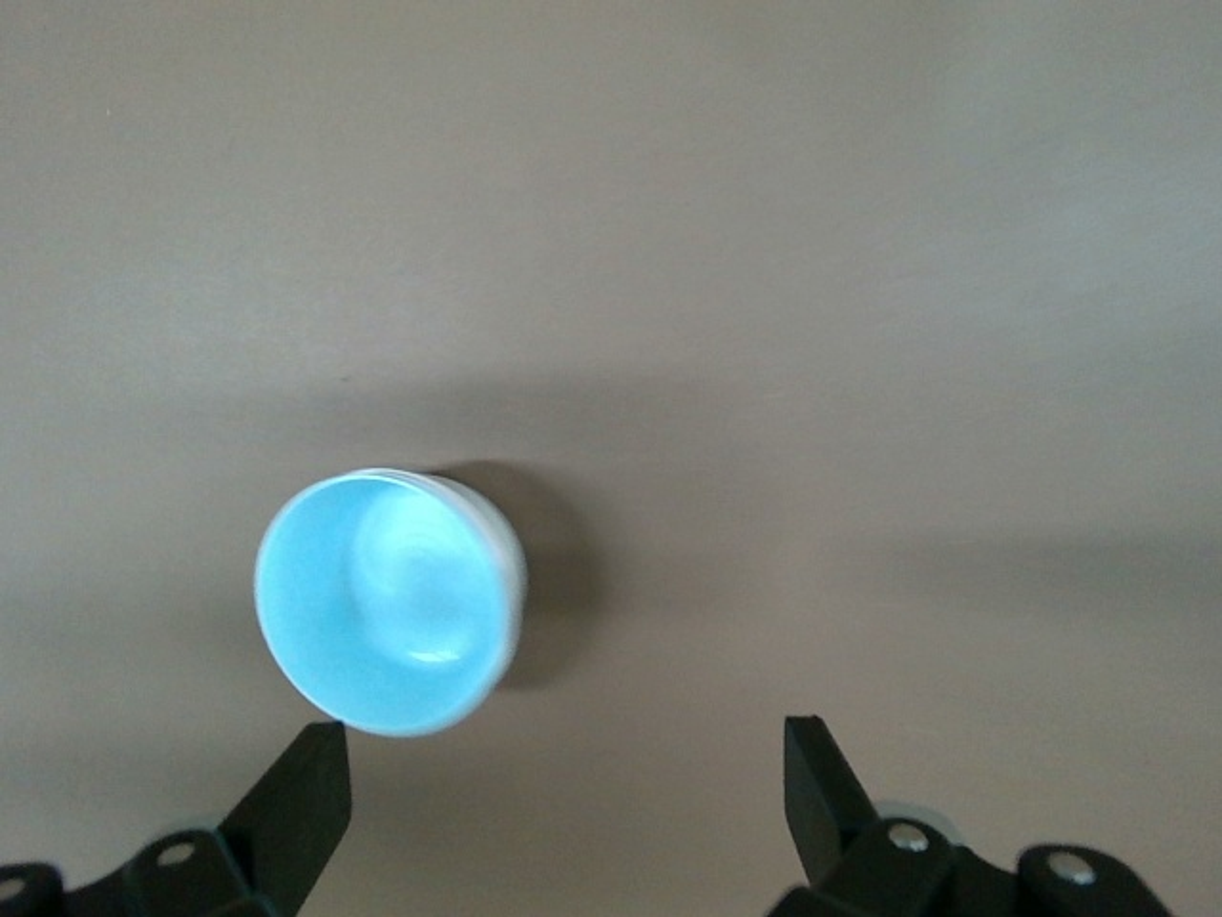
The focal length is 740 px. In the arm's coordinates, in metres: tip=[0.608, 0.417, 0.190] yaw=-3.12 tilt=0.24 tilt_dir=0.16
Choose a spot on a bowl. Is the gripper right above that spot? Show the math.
Bowl: at (388, 602)
Spot straight below the gripper: (683, 529)
Gap right in the picture ≈ -0.145 m
Gap up in the picture ≈ -0.040 m
Picture right, in the arm's axes = (cos(yaw), sin(yaw)) = (cos(-3.12), sin(-3.12)) = (-1.000, -0.022)
Picture up, in the arm's axes = (-sin(yaw), cos(yaw)) = (0.022, -1.000)
Move = gap right × picture right + gap up × picture up = -0.145 × (-1.000, -0.022) + (-0.040) × (0.022, -1.000) = (0.144, 0.043) m
Target = tip + move = (0.608, 0.417) + (0.144, 0.043) = (0.752, 0.460) m
Length of the move = √(0.144² + 0.043²) = 0.150 m
Lined up (within 0.02 m)? 0.150 ≥ 0.02, so no
